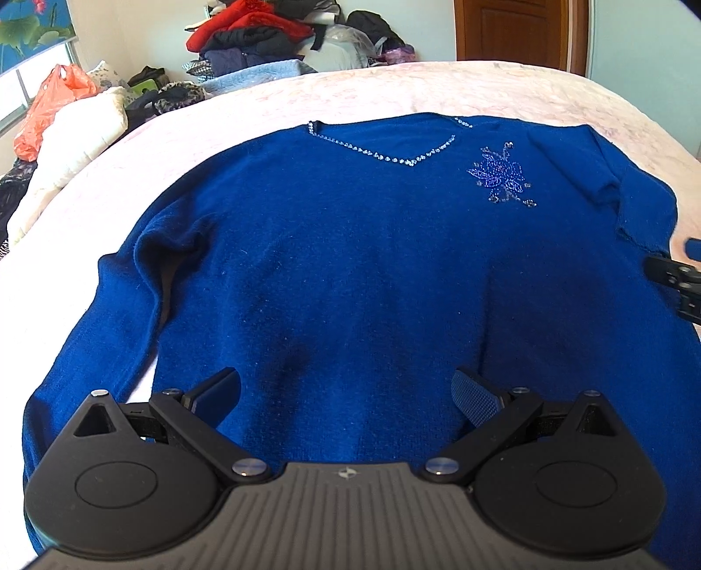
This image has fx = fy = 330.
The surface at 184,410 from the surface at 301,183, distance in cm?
The distance is about 25.5 cm.
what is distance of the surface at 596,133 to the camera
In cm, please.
About 27.9 cm from the camera.
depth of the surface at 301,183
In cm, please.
Maybe 29.7 cm.
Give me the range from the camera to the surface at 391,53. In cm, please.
That's 160.9 cm.
